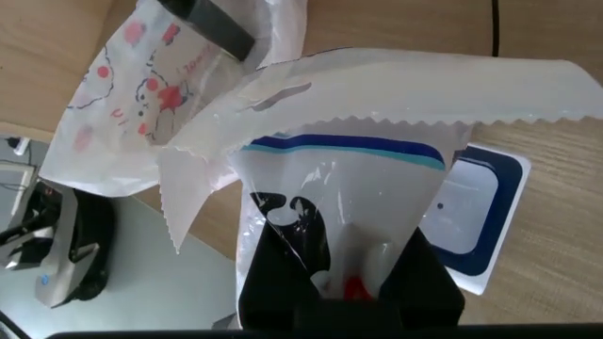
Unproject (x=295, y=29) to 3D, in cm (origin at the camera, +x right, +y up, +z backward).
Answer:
(-0.6, 14.9, -33.1)

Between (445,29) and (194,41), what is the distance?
12.66 inches

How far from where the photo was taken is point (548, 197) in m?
0.246

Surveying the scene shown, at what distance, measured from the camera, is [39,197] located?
158.2cm

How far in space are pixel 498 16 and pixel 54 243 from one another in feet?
6.241

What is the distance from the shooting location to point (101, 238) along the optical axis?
5.084 ft

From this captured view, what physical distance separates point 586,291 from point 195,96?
0.452 m

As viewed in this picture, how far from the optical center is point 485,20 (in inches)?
11.07

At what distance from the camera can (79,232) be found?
1454mm

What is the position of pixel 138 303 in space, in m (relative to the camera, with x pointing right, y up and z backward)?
(-0.792, -0.655, -1.491)

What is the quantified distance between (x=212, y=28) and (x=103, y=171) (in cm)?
19.4

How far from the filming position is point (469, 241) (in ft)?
0.704

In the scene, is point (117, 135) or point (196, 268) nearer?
point (117, 135)

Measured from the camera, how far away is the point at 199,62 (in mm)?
429

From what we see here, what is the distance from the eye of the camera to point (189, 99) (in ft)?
1.416

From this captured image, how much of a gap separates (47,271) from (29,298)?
0.549 metres

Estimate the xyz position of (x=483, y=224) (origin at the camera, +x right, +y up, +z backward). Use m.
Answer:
(0.126, -0.038, -0.212)

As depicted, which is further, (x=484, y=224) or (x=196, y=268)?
(x=196, y=268)

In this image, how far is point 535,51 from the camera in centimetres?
25.9

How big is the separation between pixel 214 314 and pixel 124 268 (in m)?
0.605

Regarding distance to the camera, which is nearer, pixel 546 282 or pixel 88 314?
pixel 546 282

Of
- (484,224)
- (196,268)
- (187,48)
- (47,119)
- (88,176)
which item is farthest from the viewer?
(196,268)

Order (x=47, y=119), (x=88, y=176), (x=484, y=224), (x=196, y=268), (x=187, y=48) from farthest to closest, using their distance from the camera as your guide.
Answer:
(x=196, y=268) > (x=47, y=119) > (x=187, y=48) > (x=88, y=176) > (x=484, y=224)
